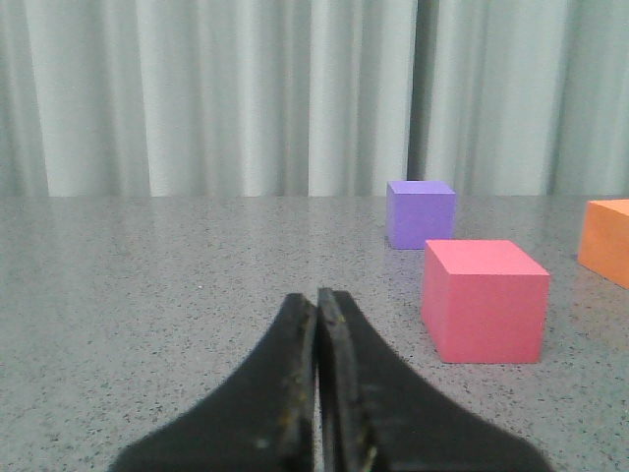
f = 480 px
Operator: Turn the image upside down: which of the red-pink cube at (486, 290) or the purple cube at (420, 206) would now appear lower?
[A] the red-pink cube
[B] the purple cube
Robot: [B]
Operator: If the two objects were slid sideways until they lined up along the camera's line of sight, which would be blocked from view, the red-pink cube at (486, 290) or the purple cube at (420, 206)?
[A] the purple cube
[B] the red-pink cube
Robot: [A]
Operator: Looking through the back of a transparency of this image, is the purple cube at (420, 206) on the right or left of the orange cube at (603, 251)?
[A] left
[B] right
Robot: [B]
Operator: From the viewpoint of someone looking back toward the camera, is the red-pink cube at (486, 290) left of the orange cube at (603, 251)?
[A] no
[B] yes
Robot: [A]
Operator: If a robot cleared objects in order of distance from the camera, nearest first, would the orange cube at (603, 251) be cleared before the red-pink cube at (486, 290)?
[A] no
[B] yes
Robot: [A]
